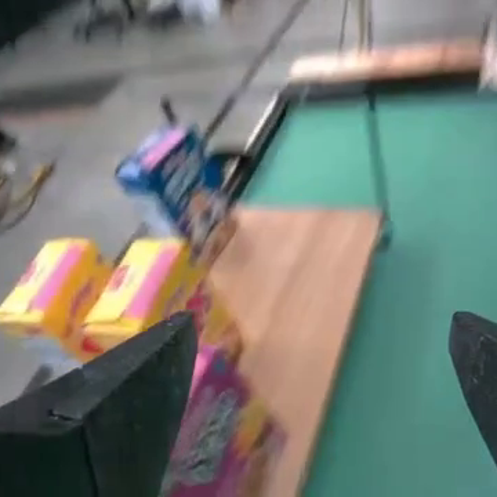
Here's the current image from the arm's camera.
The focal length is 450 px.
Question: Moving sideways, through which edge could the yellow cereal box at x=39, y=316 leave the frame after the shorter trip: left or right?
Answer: Left

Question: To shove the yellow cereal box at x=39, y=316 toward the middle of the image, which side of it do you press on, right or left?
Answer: Left

